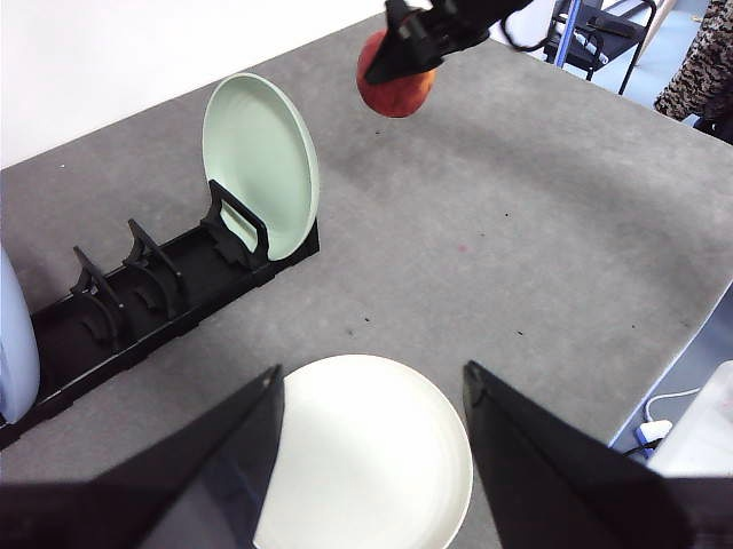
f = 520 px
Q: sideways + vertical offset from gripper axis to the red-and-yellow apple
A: Slide 0.8 inches right and 2.8 inches up.
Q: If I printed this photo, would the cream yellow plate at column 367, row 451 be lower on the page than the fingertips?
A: Yes.
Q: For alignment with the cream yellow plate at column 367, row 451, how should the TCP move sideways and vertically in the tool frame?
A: Move 0.3 inches left and 9.5 inches down to align with the cream yellow plate.
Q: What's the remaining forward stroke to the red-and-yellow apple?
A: 17.1 inches or so.
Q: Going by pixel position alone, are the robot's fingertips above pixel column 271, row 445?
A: Yes.
